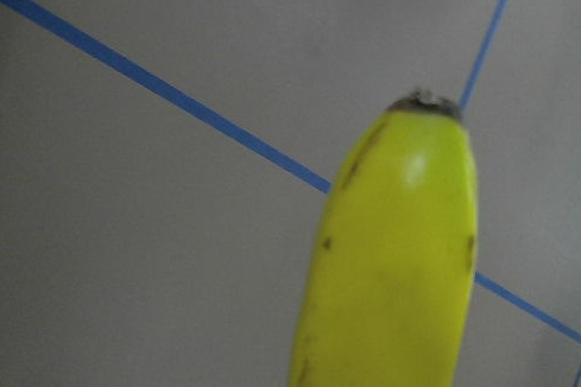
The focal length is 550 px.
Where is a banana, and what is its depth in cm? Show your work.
Location: (387, 290)
Edges: (312, 267), (469, 300)
Size in the image = √((469 - 312)² + (300 - 267)²) = 160 px
Physical size ≈ 4.0 cm
Distance = focal length · physical size / size in the image = 550 · 4.0 / 160 = 13.8 cm
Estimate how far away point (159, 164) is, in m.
0.371
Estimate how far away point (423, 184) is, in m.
0.130
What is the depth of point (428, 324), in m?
0.128
